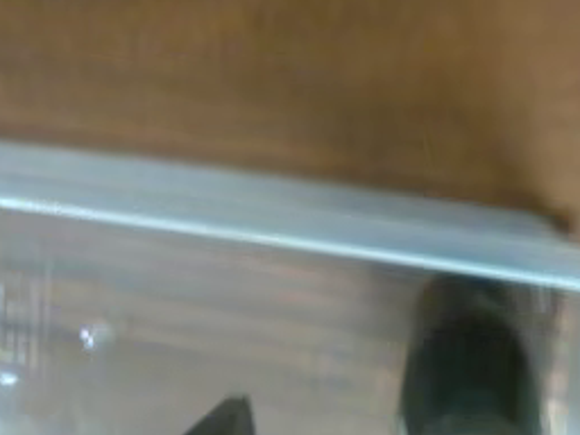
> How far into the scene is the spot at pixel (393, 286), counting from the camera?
Looks like 23.4cm.
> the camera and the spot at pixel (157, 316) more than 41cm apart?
No
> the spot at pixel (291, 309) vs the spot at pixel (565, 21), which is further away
It's the spot at pixel (291, 309).
